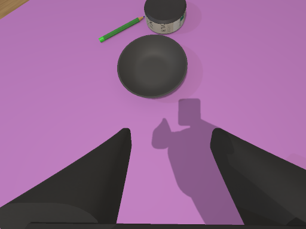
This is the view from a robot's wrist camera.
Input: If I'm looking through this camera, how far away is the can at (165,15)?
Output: 11.7 inches.
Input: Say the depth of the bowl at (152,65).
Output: 12.2 inches.
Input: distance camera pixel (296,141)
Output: 10.0 inches.
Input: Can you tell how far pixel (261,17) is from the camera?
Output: 12.4 inches.
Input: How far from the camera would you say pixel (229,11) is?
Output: 12.8 inches.
